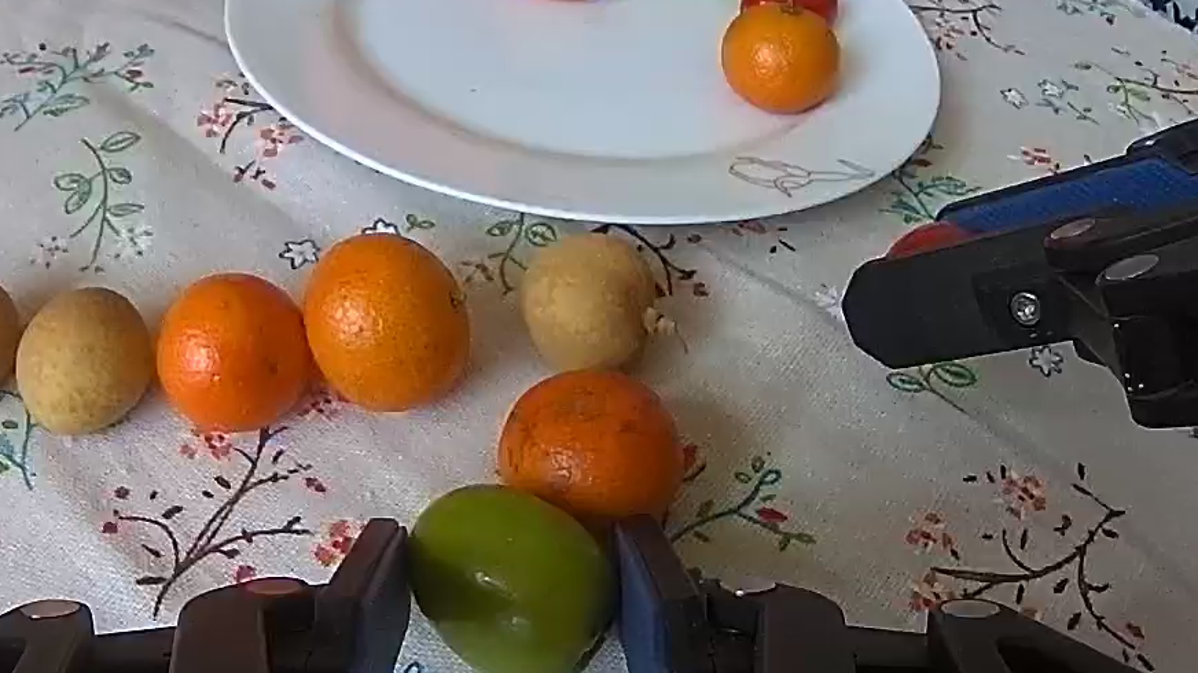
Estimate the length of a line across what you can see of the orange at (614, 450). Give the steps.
Physical size ≈ 3.1 cm
Edge pixels: (512, 407), (682, 479)
Size in pixels = √((682 - 512)² + (479 - 407)²) = 185 px
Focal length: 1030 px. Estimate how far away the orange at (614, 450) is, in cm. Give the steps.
Distance from the camera = focal length · physical size / size in pixels = 1030 · 3.1 / 185 = 17.3 cm
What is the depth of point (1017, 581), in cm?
17.7
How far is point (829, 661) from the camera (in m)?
0.086
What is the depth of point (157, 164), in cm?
24.3
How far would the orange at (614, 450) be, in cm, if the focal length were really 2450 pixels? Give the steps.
Distance from the camera = focal length · physical size / size in pixels = 2450 · 3.1 / 185 = 41.1 cm
